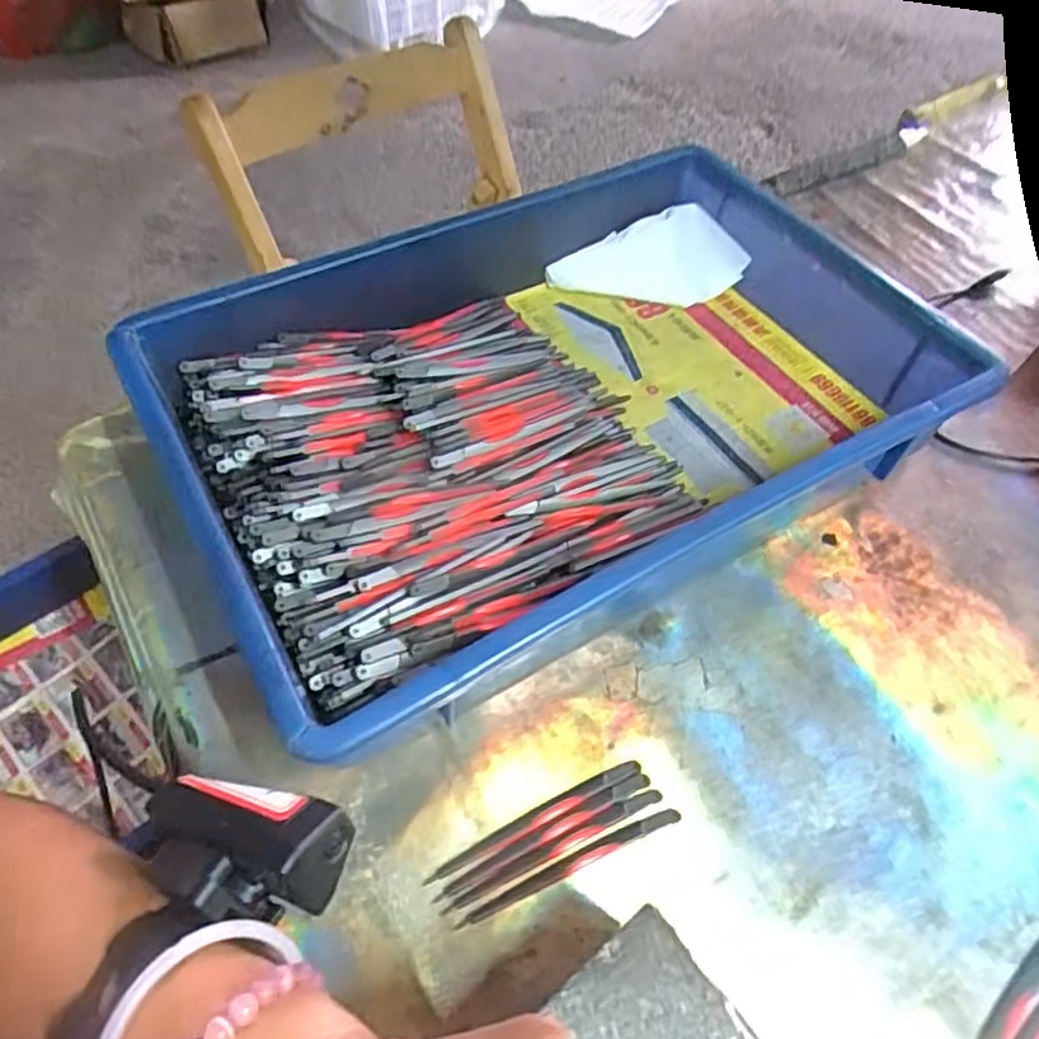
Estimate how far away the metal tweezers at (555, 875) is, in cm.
32.7
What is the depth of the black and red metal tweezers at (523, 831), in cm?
33.6
